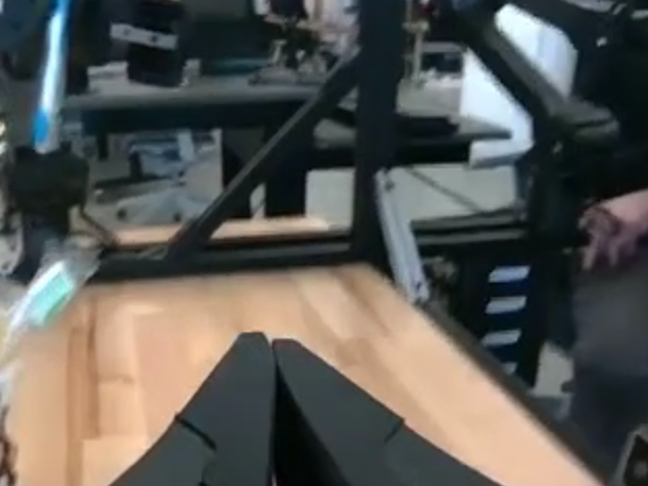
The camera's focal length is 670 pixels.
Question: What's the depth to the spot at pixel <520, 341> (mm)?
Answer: 937 mm

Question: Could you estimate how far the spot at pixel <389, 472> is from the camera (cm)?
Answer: 6.6 cm

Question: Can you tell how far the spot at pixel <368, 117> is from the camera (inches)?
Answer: 30.7 in

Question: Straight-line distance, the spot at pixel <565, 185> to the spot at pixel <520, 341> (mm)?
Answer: 217 mm

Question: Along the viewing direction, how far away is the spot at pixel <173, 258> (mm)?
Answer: 776 mm

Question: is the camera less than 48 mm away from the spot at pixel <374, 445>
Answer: no

